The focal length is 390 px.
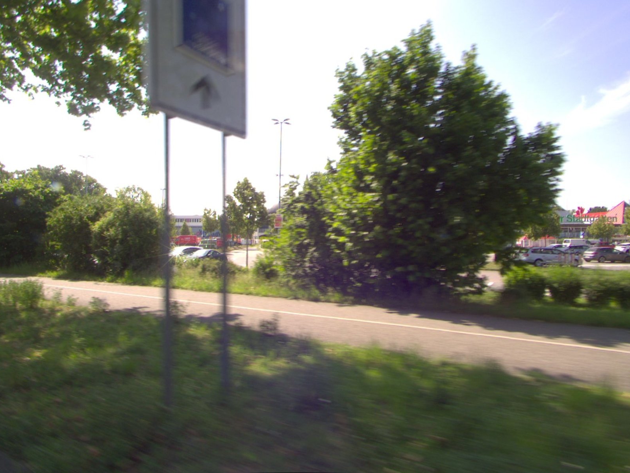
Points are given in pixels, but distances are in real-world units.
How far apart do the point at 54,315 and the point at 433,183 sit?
28.2 feet

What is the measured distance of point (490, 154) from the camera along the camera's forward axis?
8.85 meters

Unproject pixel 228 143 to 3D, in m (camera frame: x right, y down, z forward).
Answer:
(-0.78, -0.81, 3.49)

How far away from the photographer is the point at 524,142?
9.03m

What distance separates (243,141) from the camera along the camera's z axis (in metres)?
3.53

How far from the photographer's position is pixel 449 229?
8.74 meters

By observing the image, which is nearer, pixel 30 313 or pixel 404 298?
pixel 30 313

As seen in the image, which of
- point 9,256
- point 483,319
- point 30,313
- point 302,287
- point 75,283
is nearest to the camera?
point 30,313

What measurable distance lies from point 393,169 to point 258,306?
4.36 metres

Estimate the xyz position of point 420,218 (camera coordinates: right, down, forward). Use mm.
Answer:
(2432, -398, 9115)

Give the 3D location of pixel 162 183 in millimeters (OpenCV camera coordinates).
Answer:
(-1140, -381, 2835)

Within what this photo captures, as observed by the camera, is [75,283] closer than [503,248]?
No

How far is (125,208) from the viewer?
15707mm

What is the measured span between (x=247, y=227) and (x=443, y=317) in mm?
17075

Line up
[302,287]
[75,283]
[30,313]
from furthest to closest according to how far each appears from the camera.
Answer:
[75,283] → [302,287] → [30,313]

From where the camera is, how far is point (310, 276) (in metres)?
11.4

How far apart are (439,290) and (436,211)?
181 cm

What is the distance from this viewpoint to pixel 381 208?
30.0ft

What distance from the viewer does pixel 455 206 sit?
8518 mm

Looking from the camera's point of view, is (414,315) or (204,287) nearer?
(414,315)

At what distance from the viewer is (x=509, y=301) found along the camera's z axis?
30.2 feet

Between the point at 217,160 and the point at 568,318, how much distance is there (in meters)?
7.49

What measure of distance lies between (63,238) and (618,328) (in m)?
20.1
